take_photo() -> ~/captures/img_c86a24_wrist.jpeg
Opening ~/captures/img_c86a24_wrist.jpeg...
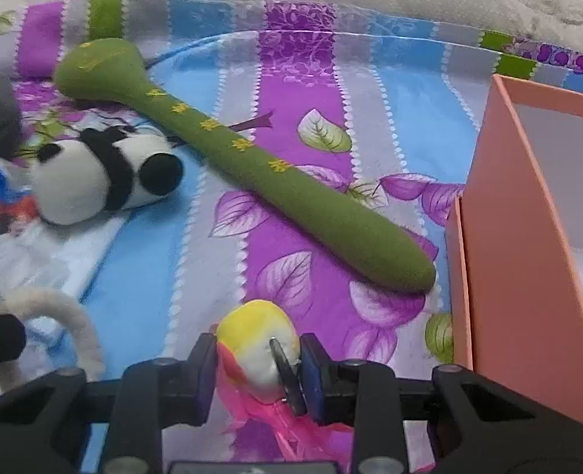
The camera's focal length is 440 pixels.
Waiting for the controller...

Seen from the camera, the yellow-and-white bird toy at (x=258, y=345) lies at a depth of 0.142 metres.
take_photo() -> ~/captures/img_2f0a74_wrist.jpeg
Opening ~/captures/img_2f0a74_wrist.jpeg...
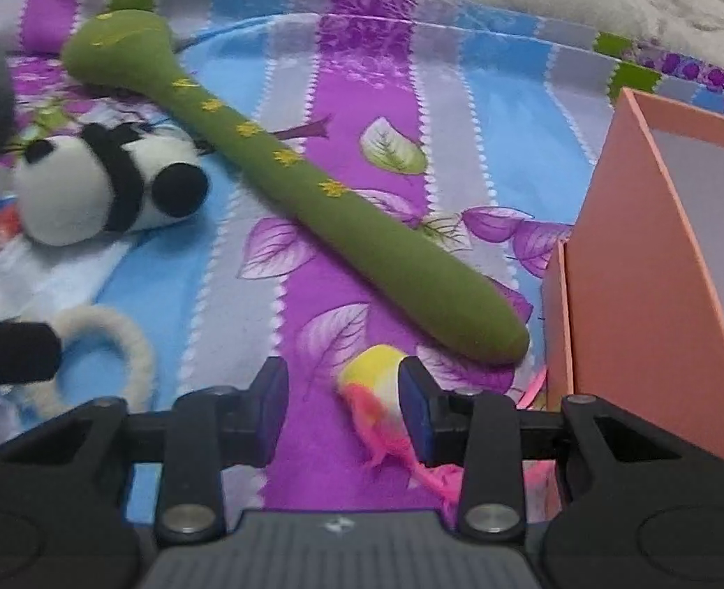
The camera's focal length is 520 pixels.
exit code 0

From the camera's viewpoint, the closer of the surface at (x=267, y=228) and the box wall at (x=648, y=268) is the box wall at (x=648, y=268).
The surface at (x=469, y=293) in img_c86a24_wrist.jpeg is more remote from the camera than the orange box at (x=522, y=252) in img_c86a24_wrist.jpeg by 0.067 metres.
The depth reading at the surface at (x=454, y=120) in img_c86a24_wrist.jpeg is 0.366 metres.
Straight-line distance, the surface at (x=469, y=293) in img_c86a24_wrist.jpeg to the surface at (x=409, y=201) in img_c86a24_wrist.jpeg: 0.097 metres.
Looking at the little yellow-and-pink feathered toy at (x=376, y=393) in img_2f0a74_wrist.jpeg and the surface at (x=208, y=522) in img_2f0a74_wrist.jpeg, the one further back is the little yellow-and-pink feathered toy at (x=376, y=393) in img_2f0a74_wrist.jpeg.
